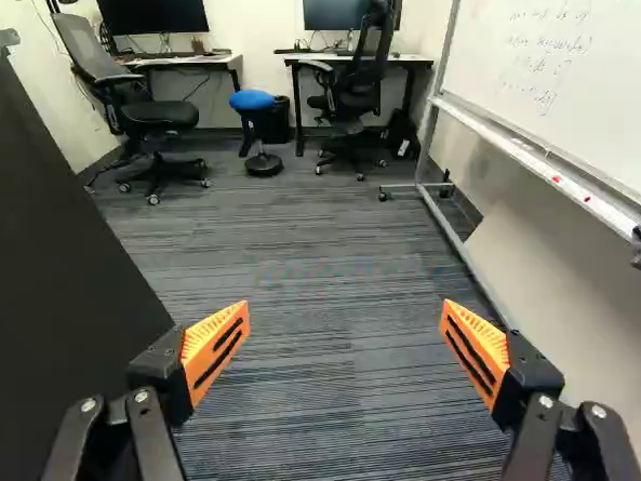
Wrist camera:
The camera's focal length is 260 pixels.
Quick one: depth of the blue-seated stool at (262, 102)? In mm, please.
1895
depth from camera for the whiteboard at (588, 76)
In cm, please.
62.1
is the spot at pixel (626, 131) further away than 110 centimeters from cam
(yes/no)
no
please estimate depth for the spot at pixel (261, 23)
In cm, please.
238.8
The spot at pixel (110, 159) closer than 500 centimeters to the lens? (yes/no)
yes
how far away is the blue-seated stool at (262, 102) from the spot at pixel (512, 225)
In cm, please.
175.8
